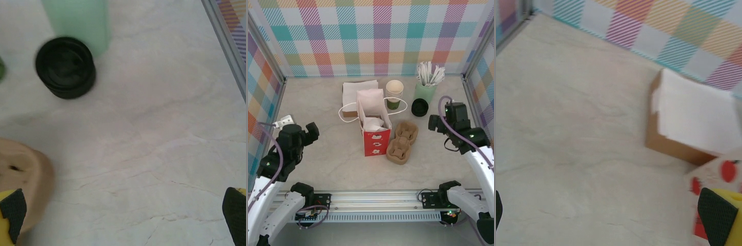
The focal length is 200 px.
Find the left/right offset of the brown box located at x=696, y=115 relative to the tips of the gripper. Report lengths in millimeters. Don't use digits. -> Two hundred thirteen millimetres to the right.
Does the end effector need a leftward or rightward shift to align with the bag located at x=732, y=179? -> Right.
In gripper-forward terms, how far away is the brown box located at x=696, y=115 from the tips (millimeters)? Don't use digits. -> Three hundred thirty-one millimetres.
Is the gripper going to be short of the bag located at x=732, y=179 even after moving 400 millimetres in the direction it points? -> No.
